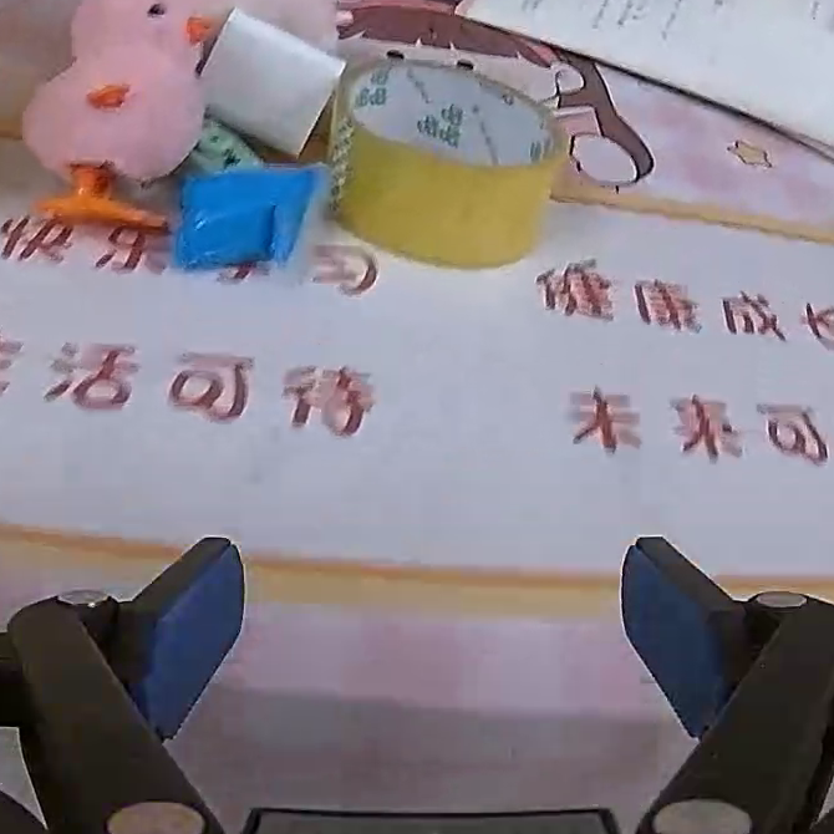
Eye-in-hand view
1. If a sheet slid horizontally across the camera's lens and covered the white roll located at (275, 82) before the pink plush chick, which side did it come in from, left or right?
right
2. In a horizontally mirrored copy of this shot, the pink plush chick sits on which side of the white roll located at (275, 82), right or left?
right
